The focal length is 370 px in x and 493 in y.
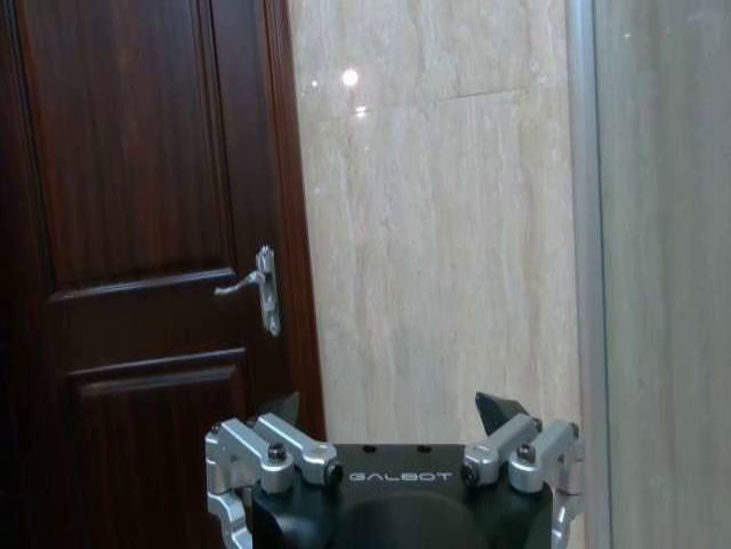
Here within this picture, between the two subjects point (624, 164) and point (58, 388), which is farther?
point (58, 388)

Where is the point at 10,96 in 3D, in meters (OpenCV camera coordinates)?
(-0.823, -0.315, 0.846)

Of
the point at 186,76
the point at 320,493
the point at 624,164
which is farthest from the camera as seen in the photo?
the point at 186,76

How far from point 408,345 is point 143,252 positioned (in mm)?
636

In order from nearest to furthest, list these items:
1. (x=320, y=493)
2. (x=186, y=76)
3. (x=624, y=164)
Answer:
(x=320, y=493), (x=624, y=164), (x=186, y=76)

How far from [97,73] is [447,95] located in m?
0.781

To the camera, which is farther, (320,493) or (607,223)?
(607,223)

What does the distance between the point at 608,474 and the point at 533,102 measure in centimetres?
55.5

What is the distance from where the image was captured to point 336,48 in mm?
721

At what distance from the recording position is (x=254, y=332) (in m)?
0.865

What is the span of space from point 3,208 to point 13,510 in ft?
1.765

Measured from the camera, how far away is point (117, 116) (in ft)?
2.761

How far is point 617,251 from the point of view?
66.4cm

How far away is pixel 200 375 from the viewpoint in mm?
882

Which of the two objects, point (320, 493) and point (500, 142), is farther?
point (500, 142)

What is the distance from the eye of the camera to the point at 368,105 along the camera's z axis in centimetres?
72.5

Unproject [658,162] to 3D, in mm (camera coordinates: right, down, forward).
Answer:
(465, -143, 598)

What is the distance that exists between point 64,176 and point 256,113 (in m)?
0.470

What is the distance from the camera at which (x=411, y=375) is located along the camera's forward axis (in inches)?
29.88

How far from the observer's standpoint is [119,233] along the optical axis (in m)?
0.862

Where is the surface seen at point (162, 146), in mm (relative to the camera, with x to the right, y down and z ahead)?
(-475, -229, 843)

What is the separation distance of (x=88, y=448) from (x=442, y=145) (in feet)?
3.265

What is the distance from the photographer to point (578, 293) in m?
0.729
